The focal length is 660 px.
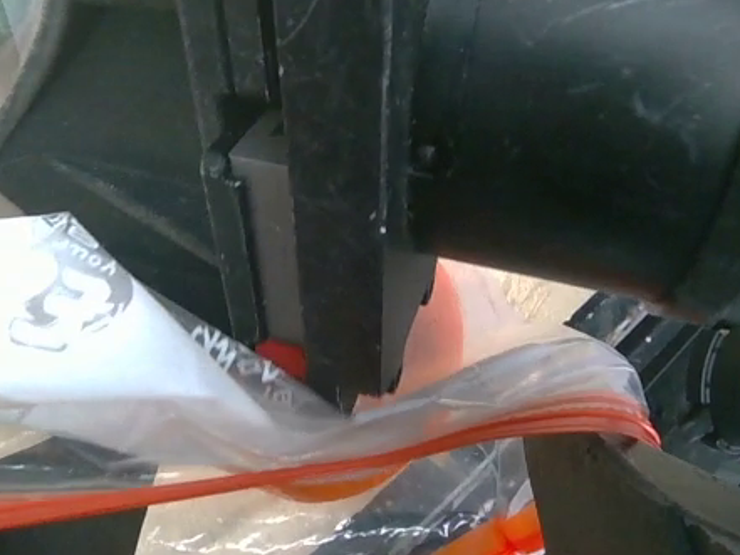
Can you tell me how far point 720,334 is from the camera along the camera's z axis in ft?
0.977

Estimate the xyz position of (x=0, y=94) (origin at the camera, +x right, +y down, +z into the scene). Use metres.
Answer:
(-0.092, -0.046, 0.164)

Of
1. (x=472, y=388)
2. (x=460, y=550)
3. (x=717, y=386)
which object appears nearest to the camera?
(x=472, y=388)

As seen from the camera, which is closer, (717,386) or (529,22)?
(529,22)

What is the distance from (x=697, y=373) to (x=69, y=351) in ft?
0.956

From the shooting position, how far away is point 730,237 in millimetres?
65

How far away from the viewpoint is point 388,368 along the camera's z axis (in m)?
0.087

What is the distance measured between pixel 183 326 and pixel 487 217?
0.141 feet

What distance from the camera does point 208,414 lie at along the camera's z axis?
0.088 meters

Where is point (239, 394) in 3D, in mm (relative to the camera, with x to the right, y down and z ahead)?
(-18, 16, 88)

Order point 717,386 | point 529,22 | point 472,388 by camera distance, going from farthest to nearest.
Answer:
point 717,386, point 472,388, point 529,22

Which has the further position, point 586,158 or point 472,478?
point 472,478

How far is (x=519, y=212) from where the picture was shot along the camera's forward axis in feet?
0.235

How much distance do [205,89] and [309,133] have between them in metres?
0.018

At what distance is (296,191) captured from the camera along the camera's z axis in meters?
0.068

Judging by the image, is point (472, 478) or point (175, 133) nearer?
point (175, 133)

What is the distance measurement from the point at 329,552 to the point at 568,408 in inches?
5.14

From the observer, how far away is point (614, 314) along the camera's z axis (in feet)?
0.965

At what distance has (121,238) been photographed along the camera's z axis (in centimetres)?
10.9

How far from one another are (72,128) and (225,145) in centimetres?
4.4

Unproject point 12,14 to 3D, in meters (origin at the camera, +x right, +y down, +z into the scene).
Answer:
(-0.090, -0.066, 0.165)

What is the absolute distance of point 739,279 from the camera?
0.225 feet

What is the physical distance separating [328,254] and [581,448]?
0.211 ft
